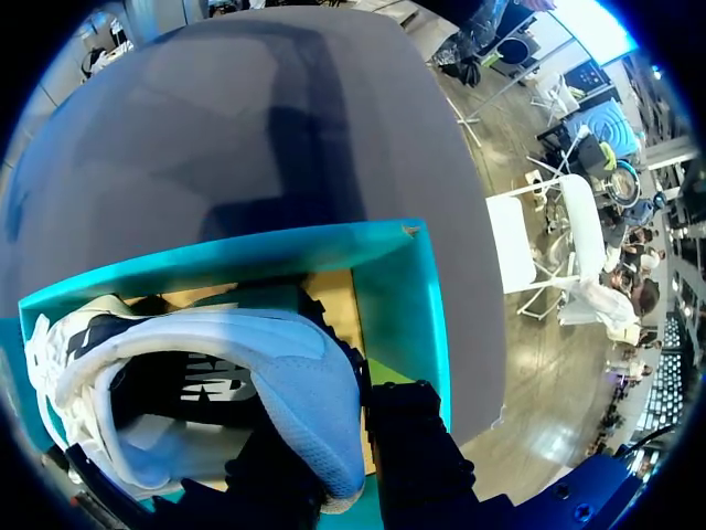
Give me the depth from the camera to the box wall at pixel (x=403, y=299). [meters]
0.141 m

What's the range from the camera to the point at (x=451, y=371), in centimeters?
27.3 cm

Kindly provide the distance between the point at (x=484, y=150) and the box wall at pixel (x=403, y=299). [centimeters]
184.7 cm

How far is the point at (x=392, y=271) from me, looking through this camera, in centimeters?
15.1 cm

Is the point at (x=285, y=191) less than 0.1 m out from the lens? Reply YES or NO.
NO

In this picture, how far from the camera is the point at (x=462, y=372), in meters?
0.278 m

